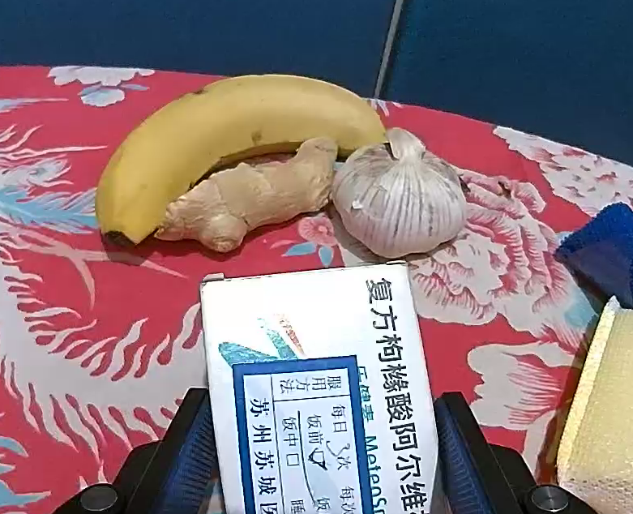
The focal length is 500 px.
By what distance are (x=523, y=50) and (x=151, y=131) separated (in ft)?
1.28

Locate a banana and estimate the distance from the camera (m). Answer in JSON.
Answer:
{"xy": [226, 137], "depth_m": 0.211}

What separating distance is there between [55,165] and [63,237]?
5.4 cm

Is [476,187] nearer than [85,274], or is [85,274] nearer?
[85,274]

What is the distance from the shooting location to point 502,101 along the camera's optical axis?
1.554 ft

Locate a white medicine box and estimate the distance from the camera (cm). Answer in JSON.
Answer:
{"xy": [322, 448], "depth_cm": 10.2}

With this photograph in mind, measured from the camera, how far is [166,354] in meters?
0.16

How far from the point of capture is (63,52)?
37.8 cm

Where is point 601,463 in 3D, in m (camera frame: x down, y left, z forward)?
(0.064, -0.089, 0.129)

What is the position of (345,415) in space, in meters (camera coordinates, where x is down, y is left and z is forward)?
(0.034, -0.006, 0.105)

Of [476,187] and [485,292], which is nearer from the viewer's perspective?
[485,292]

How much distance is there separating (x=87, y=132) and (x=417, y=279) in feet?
0.60

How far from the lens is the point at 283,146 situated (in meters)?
0.23

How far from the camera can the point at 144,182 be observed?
0.18m

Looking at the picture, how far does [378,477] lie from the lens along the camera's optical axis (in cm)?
10.1

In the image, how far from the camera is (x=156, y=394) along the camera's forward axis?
0.480ft

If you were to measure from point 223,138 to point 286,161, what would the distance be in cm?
2.9

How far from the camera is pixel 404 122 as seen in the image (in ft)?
0.93

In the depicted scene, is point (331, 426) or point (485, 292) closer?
point (331, 426)
